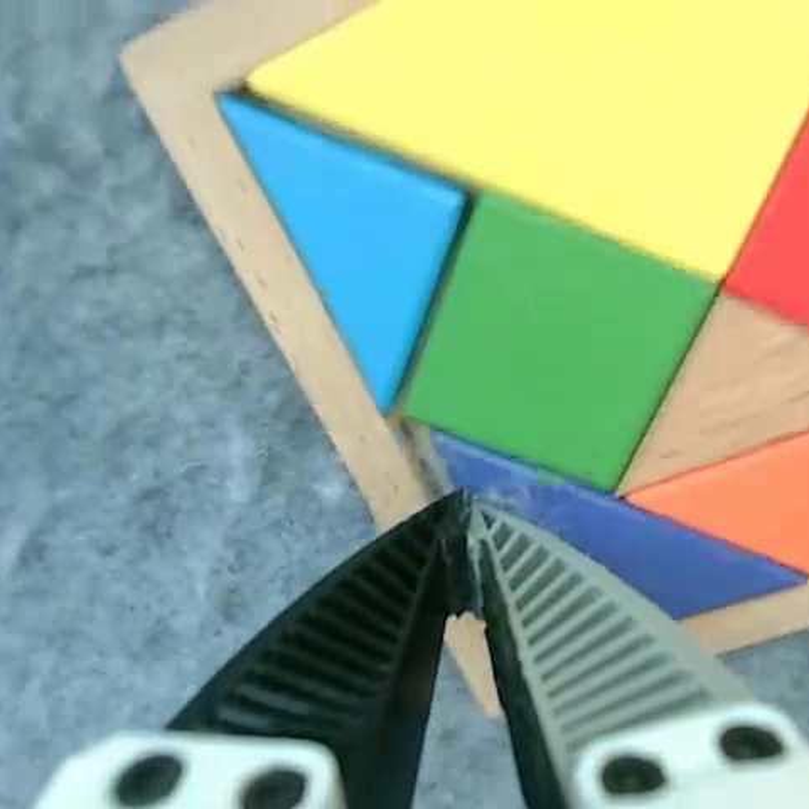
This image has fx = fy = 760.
Input: With fingers that open to 7.3 cm, is the green square too wide for the gripper to close around it? Return a boolean.
Output: False
Input: If the robot picked up the yellow triangle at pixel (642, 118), which way would it have to carry it in the image to reach the green square, down or up?
Output: Down
Input: Would the green square need to be nudged right or left to be horizontally centred in the image?
Output: Left
